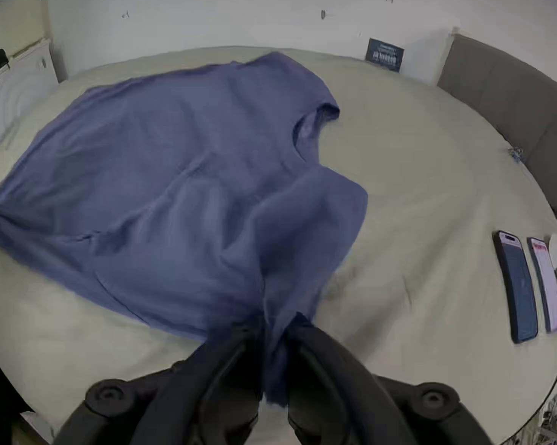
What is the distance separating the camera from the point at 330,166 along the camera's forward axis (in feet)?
0.725

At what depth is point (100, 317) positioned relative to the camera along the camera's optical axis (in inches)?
4.58

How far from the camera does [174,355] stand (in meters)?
0.111

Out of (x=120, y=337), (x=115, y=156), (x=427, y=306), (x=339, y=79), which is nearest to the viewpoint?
(x=120, y=337)

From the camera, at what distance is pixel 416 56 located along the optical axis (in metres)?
0.663

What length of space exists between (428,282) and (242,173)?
0.192 meters

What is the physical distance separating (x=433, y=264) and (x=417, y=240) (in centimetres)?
2.7

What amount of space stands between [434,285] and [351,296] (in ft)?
0.260

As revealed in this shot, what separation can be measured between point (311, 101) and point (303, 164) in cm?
12.6

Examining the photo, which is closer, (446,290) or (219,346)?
(219,346)

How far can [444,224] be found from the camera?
0.186 meters

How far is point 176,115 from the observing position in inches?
8.96

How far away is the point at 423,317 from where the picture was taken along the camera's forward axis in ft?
0.430

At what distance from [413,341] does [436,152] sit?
0.286m

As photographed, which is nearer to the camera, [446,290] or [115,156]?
[446,290]

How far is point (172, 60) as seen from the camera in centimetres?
54.6

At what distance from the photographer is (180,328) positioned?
121 millimetres

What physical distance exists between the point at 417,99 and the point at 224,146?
51.3 centimetres

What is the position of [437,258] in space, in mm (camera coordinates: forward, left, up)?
(161, -147, -34)

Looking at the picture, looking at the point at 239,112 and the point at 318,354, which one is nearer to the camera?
the point at 318,354

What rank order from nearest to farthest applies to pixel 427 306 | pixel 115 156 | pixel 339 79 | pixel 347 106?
pixel 427 306 → pixel 115 156 → pixel 347 106 → pixel 339 79

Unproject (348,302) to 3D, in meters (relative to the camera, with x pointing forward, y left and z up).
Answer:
(0.141, -0.050, -0.057)

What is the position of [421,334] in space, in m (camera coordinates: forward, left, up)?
(0.124, -0.107, -0.084)
